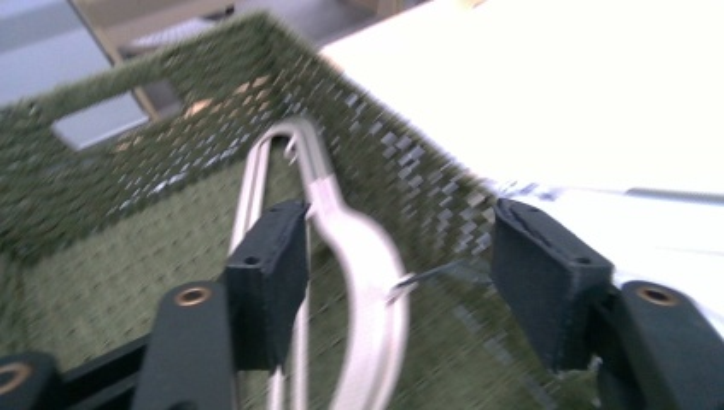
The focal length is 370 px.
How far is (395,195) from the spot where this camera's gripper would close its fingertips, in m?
0.132

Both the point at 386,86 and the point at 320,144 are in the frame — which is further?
the point at 386,86

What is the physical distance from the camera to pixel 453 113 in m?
0.379

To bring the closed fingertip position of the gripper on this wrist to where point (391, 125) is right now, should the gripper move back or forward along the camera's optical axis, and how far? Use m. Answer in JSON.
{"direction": "forward", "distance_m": 0.088}

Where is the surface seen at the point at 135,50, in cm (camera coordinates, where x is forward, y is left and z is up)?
(157.4, 97.0, 66.3)

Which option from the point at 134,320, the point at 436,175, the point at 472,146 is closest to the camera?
the point at 436,175

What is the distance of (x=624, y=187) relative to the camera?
11.89 inches

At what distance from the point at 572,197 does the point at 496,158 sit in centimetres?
7.1

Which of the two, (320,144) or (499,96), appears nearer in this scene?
(320,144)

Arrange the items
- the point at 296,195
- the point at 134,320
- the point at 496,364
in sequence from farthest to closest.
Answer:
the point at 296,195, the point at 134,320, the point at 496,364

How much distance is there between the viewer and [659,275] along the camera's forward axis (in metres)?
0.253

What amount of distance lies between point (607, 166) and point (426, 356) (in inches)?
9.11

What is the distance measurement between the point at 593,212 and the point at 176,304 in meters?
0.311

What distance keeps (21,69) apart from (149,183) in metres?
1.081

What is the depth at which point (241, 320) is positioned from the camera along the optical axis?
7.4 centimetres

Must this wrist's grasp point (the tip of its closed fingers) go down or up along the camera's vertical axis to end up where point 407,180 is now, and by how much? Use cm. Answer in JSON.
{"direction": "up", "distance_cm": 2.2}

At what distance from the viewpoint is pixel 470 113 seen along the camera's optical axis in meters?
0.377

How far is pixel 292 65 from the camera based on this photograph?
28.5 cm

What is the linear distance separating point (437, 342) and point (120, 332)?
0.217m

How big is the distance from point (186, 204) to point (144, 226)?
0.038 meters

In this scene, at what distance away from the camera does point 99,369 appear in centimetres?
6.3

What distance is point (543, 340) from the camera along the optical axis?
0.257 ft

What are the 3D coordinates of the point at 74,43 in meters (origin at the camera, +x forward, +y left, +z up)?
(1.069, 0.838, 0.470)

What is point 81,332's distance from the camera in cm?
25.8

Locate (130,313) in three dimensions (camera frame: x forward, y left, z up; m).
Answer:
(0.263, 0.166, -0.078)

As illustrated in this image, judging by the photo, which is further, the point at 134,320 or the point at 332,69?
the point at 134,320

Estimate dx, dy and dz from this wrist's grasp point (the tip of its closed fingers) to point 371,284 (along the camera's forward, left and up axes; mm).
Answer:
(64, 5, -30)
